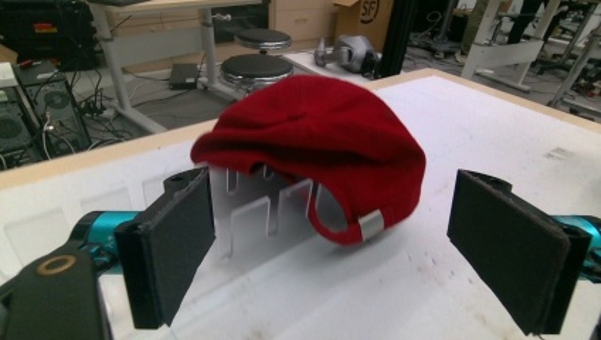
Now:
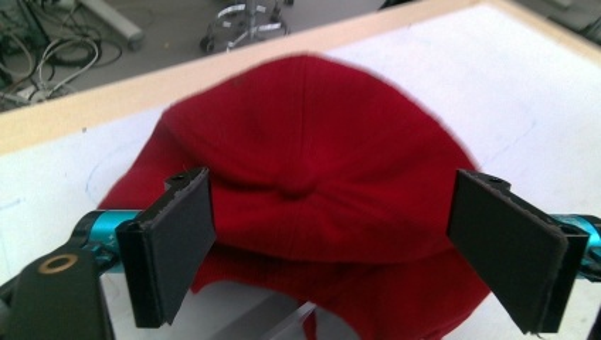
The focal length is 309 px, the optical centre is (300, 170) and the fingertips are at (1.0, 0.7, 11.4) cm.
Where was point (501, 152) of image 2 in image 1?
[447, 152]
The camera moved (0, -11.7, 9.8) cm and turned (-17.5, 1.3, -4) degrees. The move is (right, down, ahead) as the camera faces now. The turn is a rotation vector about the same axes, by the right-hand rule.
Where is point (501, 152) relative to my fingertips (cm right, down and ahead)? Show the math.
In image 1: (447, 152)
Lens distortion: small
Corrected for the turn = (447, 152) rotated by (17.5, -1.3, 4) degrees = (452, 64)
Parallax in y = 64 - 152 = -88 px
Pixels from centre = 64 - 170 = -106 px
Depth = (focal length · move down - pixels from centre · move ahead) / parallax = (309 · (-11.7) - (-106) · 9.8) / (-88) = (-3615.3 - (-1038.8)) / (-88) = -2576.5 / (-88) = 29.3 cm
Right of the camera = (x - centre x) · depth / focal length = (501 - 300) · 29.3 / 309 = 19.1 cm
Down from the camera = (y - centre y) · depth / focal length = (152 - 170) · 29.3 / 309 = -1.7 cm
From the fingertips = (right, down, depth) - fingertips = (19.1, -1.7, 29.3) - (1.0, 0.7, 11.4) = (18.1, -2.4, 17.9) cm
If I closed now, would that point be between the fingertips? no
